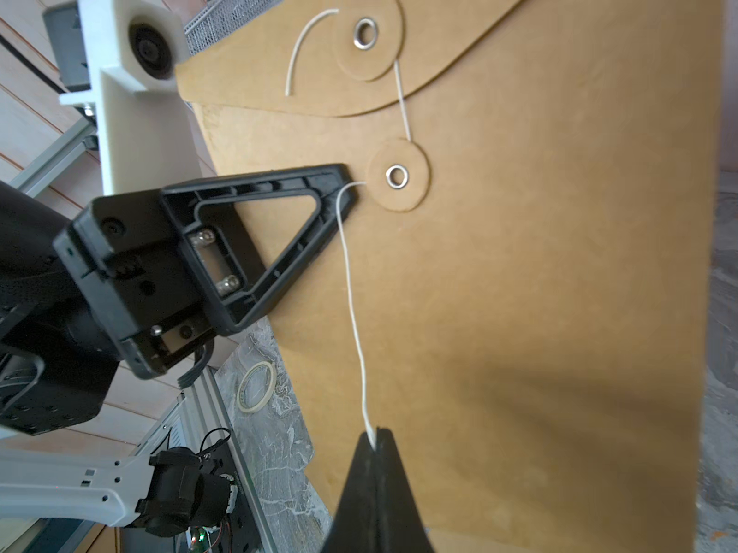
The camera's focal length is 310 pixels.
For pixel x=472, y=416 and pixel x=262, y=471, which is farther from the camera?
Pixel x=262, y=471
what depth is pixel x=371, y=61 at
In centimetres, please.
9.5 cm
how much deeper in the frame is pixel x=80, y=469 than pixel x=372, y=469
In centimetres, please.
27.4 cm
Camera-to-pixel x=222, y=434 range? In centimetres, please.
59.7 cm
